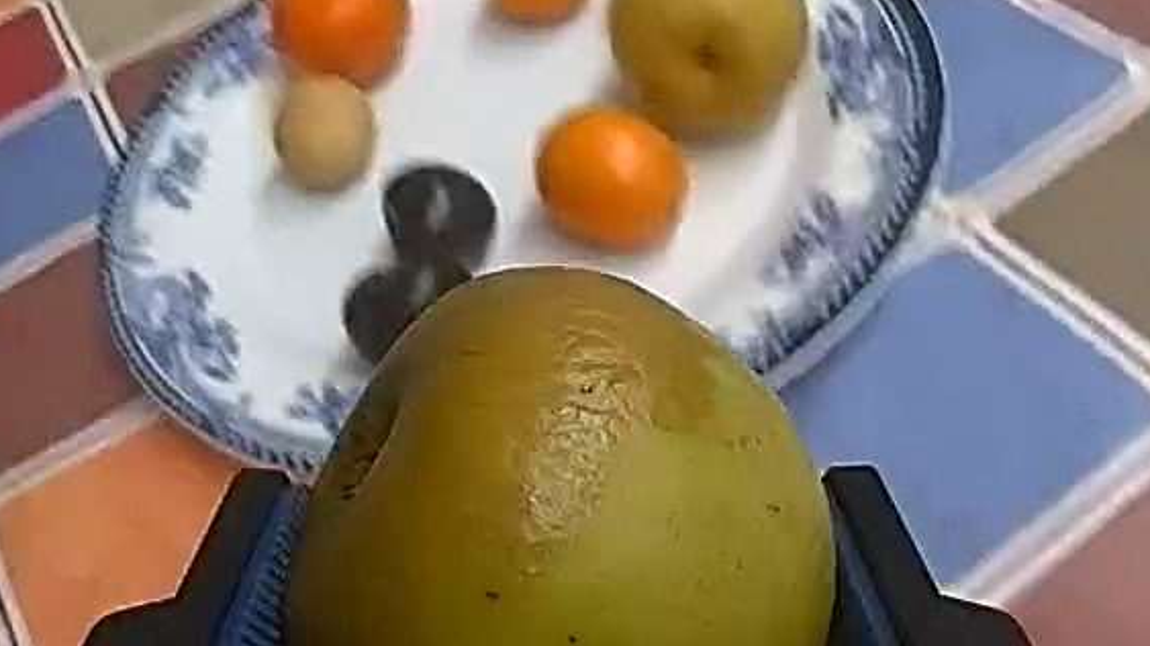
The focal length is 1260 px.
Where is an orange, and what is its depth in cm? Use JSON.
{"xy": [609, 176], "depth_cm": 27.6}
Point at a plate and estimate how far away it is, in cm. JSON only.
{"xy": [223, 260], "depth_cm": 31.0}
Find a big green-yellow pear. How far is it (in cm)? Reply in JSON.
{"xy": [562, 544], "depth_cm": 9.1}
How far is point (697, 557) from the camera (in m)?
0.093
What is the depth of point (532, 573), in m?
0.090
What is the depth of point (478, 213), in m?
0.287
